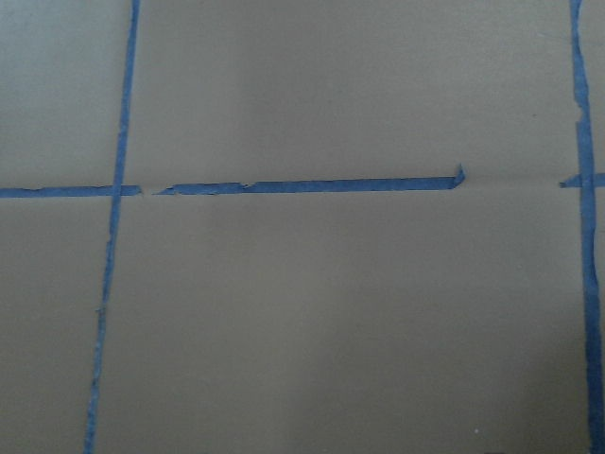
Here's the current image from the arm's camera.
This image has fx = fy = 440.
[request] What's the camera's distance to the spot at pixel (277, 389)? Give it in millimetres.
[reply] 351 mm
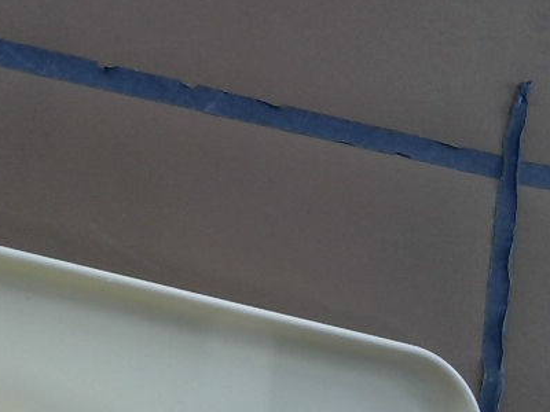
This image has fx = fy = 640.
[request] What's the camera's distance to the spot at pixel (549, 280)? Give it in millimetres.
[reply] 264 mm
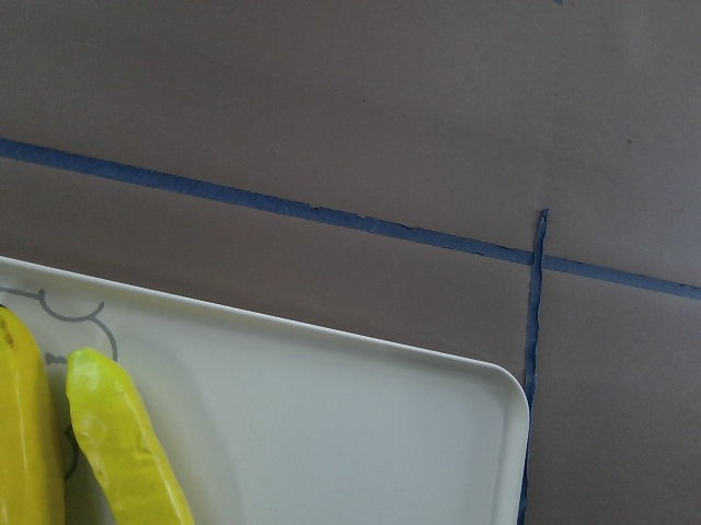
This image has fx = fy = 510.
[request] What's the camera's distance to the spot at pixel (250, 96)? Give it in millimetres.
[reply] 313 mm
